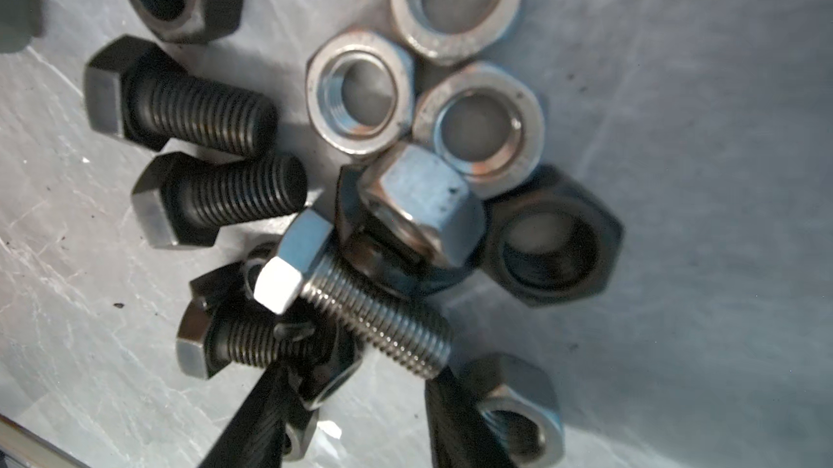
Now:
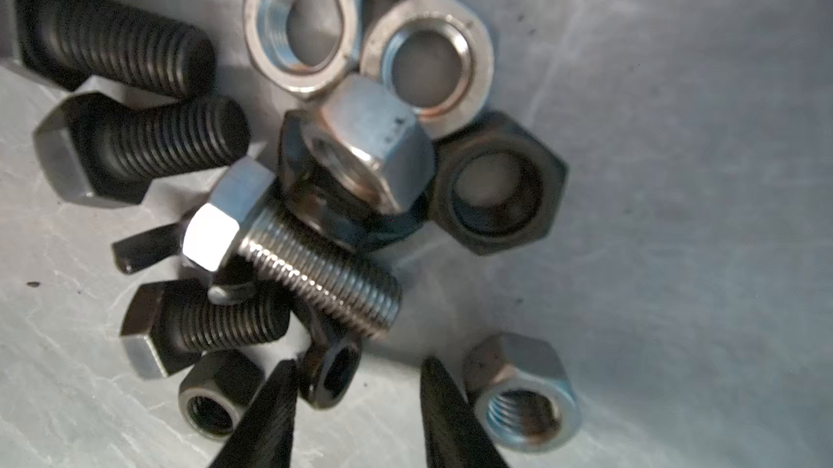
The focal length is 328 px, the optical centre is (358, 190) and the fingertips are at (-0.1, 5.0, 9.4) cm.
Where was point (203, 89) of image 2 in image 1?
[267, 146]
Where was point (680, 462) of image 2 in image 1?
out of view
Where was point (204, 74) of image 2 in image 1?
[269, 134]
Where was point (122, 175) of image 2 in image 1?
[199, 223]
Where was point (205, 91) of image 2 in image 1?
[268, 148]
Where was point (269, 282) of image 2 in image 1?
[327, 320]
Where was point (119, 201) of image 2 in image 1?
[197, 245]
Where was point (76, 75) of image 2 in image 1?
[161, 139]
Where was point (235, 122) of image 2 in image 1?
[298, 180]
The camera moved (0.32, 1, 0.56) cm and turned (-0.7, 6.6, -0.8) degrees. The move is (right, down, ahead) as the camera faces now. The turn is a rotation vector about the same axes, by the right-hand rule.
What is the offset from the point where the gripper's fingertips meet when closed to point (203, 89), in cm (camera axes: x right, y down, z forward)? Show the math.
Same point in image 1: (267, 146)
Lens distortion: small
Without the rotation = (267, 146) rotated by (0.7, -6.6, 0.8) degrees = (225, 138)
Disparity in y = 138 - 89 = 49 px
Pixels from centre = 138 - 190 = -52 px
Depth = (focal length * move down - pixels from centre * move ahead) / disparity = (328 * 1 - (-52) * 0.56) / 49 = (328 - (-29.12)) / 49 = 357.12 / 49 = 7.3 cm
Right of the camera ~ -3.4 cm
Down from the camera ~ -2.1 cm
From the fingertips = (right, down, depth) - fingertips = (-3.4, -2.1, 7.3) - (-0.1, 5.0, 9.4) = (-3.3, -7.1, -2.1) cm
Between the fingers? no
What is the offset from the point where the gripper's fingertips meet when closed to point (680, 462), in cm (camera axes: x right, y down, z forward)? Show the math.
Same point in image 1: out of view, so can't triangulate
Estimated depth ~ 8.7 cm
Right of the camera ~ 8.6 cm
Down from the camera ~ 6.8 cm
From the fingertips = (right, down, depth) - fingertips = (8.6, 6.8, 8.7) - (-0.1, 5.0, 9.4) = (8.7, 1.8, -0.7) cm
Between the fingers? no
